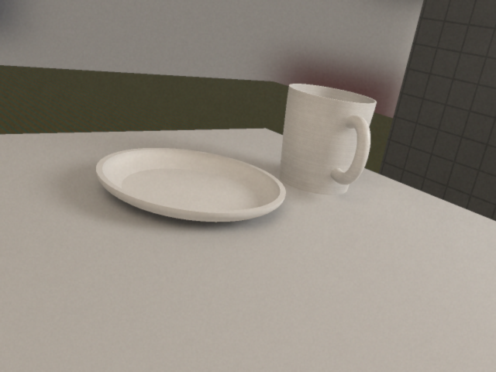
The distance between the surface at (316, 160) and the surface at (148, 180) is 13.3 centimetres.
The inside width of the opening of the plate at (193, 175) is 12.4 centimetres.
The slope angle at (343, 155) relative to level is 85°.
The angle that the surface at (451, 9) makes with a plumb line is 0°.
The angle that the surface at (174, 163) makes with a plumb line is 63°.
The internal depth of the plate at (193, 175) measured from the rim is 1.1 centimetres.
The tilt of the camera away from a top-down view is 72°.
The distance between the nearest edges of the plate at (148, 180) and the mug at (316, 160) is 3.0 centimetres.
